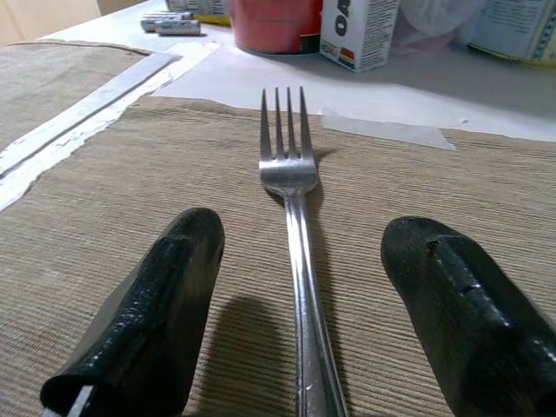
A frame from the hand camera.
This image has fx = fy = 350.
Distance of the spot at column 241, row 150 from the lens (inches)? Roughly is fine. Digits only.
7
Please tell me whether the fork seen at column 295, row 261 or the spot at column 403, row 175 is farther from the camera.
spot at column 403, row 175
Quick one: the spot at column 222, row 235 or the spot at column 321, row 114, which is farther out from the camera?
spot at column 321, row 114
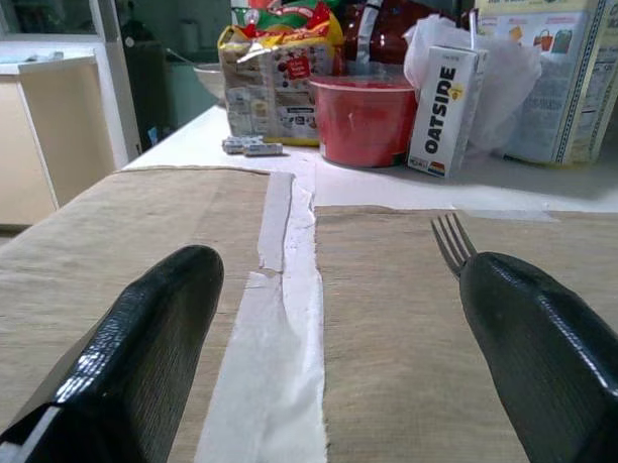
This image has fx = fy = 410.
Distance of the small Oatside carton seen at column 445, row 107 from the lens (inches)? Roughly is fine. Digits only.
15
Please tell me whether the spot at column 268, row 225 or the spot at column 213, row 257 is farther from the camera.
spot at column 268, row 225
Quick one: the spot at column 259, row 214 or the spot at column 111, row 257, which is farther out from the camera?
spot at column 259, row 214
